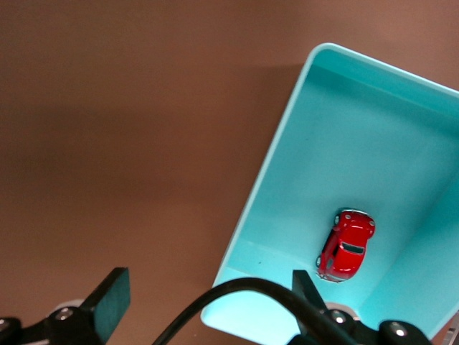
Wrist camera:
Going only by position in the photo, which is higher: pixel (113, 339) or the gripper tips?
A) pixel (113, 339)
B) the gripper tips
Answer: B
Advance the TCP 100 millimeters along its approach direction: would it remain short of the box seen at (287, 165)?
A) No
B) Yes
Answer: B
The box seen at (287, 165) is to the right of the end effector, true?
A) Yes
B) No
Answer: A
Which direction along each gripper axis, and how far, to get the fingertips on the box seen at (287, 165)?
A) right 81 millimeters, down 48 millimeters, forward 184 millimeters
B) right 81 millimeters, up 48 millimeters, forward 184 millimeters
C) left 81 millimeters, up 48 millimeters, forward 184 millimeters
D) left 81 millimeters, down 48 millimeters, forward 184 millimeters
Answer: B
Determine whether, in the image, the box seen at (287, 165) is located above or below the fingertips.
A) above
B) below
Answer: A
